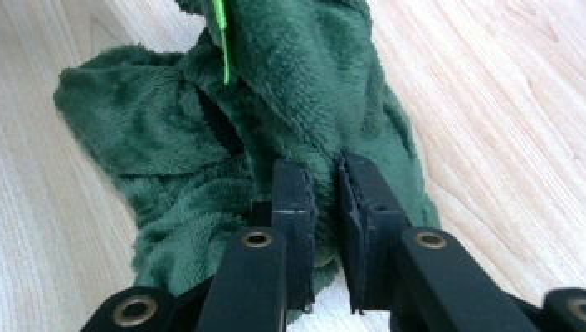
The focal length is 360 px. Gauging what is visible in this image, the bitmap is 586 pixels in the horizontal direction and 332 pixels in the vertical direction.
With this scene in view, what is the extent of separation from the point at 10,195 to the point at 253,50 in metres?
0.147

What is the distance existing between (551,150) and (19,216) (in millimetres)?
291

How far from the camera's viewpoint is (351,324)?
16.6 centimetres

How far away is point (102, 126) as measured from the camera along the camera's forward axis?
15.2 centimetres

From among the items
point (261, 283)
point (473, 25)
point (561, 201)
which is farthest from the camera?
point (473, 25)

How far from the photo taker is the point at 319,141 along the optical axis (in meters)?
0.091

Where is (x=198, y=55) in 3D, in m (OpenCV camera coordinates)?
(-0.044, -0.052, 0.167)

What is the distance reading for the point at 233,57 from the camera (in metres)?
0.092

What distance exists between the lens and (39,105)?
180mm

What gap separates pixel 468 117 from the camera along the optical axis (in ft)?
0.727

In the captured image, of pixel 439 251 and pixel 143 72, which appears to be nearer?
pixel 439 251

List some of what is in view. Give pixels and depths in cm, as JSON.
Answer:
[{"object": "cloth", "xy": [271, 118], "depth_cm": 9.7}]

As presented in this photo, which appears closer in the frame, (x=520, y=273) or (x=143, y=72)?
(x=143, y=72)

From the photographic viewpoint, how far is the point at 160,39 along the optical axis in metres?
0.206

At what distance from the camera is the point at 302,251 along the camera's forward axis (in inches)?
2.97

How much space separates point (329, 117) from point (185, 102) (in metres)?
0.096

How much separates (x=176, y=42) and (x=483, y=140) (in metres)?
0.191

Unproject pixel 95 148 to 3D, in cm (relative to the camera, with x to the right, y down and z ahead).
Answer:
(-8.3, -0.7, 14.9)
